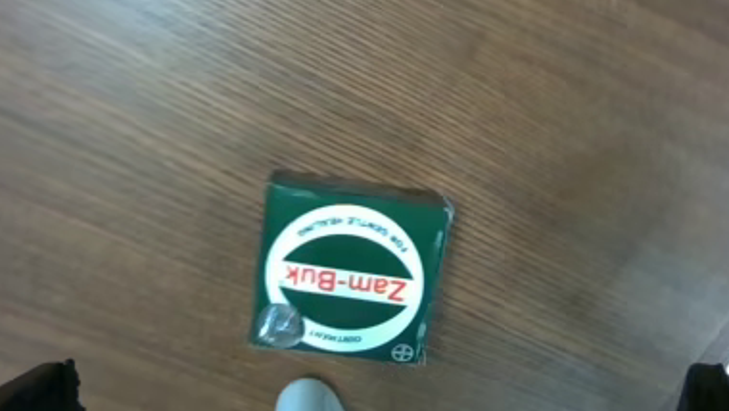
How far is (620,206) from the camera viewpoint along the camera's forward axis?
25.0cm

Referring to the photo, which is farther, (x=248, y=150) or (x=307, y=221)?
(x=248, y=150)

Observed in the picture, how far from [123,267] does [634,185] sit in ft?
0.680

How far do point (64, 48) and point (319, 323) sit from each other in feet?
0.455

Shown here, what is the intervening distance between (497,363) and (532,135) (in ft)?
0.321

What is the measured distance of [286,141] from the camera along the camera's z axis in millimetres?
241

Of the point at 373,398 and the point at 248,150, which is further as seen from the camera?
the point at 373,398

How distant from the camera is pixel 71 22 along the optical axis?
228 mm

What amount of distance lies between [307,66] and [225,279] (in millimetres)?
91

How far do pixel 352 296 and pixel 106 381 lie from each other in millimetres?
115

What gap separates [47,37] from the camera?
22.9 cm

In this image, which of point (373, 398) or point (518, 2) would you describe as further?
point (373, 398)

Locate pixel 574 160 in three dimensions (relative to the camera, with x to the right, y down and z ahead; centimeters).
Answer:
(8.4, -1.8, 24.5)

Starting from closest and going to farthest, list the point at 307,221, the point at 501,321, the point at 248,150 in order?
the point at 307,221 < the point at 248,150 < the point at 501,321

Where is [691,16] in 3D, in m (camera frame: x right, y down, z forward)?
(0.126, -0.073, 0.232)

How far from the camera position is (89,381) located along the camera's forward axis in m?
0.262

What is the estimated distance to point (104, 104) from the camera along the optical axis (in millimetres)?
236

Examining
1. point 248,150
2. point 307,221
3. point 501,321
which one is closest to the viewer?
point 307,221

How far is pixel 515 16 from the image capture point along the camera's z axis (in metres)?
0.231

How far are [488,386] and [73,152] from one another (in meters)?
0.193

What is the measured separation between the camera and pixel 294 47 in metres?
0.232

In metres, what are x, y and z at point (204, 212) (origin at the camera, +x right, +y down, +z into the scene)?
(-0.063, 0.002, 0.246)

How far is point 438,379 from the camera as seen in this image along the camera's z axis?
10.52 inches
